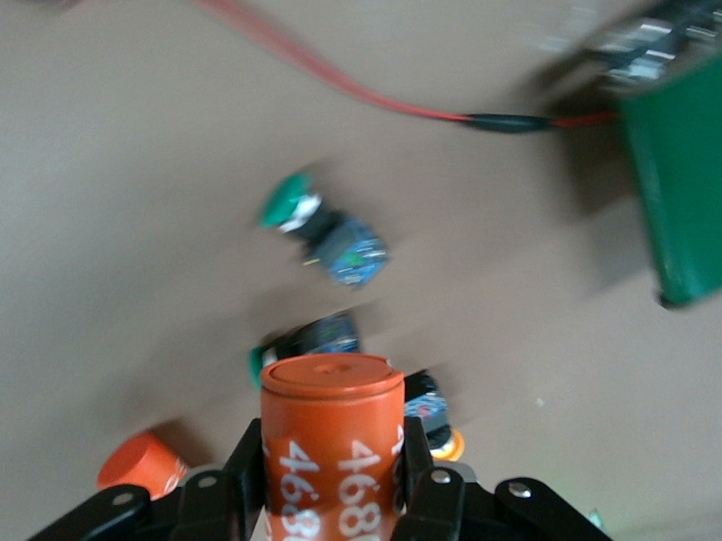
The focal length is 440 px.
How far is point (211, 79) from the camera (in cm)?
24.5
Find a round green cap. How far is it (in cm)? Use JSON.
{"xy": [282, 203], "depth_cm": 25.4}
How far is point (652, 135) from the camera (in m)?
0.229
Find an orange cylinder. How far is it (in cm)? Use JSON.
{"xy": [332, 406], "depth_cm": 11.5}
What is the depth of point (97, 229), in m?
0.271
